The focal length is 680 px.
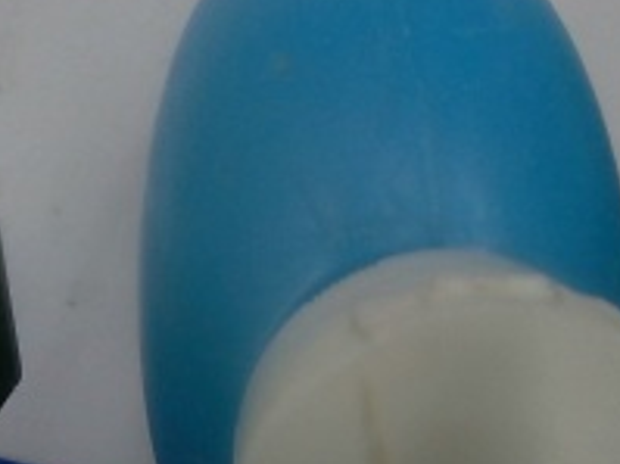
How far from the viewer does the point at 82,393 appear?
231 mm

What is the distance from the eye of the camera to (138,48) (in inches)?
8.35

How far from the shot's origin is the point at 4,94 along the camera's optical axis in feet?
0.691

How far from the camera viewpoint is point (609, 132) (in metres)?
0.233

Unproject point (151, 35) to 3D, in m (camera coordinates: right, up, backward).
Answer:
(-0.051, 0.062, -0.212)

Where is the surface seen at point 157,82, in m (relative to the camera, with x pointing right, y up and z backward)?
(-0.049, 0.048, -0.215)

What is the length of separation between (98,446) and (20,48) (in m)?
0.138

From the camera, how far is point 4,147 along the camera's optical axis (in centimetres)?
21.4

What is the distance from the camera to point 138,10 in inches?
8.27

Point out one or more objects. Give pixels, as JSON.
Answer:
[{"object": "white cap", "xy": [481, 428]}]

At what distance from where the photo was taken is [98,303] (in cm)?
22.6

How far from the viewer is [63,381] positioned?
0.230m

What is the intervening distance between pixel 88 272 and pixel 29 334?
30mm

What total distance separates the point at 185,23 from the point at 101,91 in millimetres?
35
